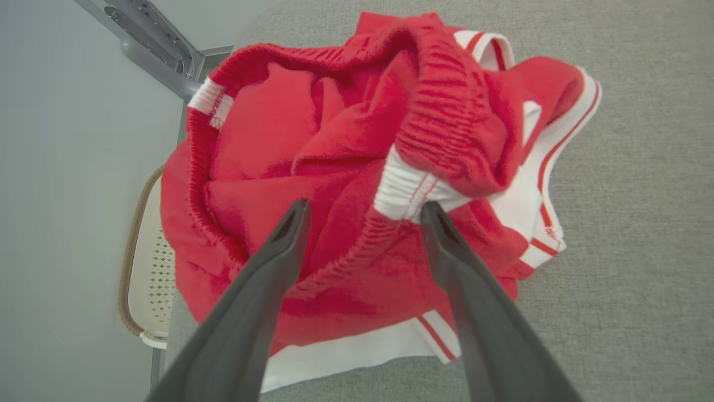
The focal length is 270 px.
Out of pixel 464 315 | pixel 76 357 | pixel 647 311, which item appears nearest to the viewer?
pixel 464 315

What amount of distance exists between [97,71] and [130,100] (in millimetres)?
69

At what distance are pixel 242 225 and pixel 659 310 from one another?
0.724ft

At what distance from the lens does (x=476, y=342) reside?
62 millimetres

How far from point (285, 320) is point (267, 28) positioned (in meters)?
0.28

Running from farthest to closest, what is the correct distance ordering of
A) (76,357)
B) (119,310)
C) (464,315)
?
(119,310), (76,357), (464,315)

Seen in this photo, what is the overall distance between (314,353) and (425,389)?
2.56 inches

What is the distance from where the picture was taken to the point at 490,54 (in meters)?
0.12

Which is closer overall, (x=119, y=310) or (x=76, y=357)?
(x=76, y=357)

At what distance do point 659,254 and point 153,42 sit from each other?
81.8cm

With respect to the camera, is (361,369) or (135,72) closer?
(361,369)

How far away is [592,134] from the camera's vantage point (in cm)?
16.9

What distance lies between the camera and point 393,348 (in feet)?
0.49

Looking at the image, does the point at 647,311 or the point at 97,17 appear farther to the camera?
the point at 97,17

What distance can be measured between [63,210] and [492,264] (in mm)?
554

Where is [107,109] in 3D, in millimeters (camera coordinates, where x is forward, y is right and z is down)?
(456, -433, -144)

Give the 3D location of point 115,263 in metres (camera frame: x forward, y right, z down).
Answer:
(0.445, -0.407, 0.120)

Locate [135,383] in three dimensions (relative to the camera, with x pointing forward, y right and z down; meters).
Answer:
(0.446, -0.382, 0.330)

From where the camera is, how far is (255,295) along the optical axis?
6.8 centimetres

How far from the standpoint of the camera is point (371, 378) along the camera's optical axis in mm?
155

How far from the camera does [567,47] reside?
7.59 inches

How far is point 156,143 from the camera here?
55.4cm

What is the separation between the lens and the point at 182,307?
0.20m
